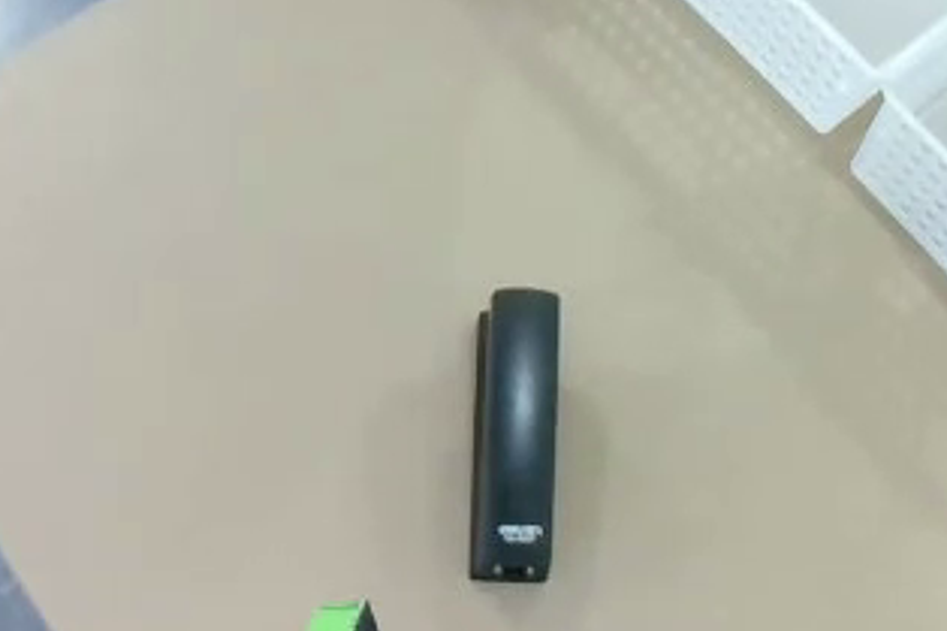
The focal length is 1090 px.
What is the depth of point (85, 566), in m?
0.417
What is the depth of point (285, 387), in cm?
46.3
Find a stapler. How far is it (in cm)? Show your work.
Position in the image: (514, 436)
Edge pixels: (510, 582), (519, 289)
Apparent size = √((519 − 510)² + (582 − 289)²) = 293 px
Real size ≈ 11.6 cm
Depth = focal length × real size / apparent size = 1090 × 11.6 / 293 = 43.2 cm
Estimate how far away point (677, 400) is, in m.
0.492
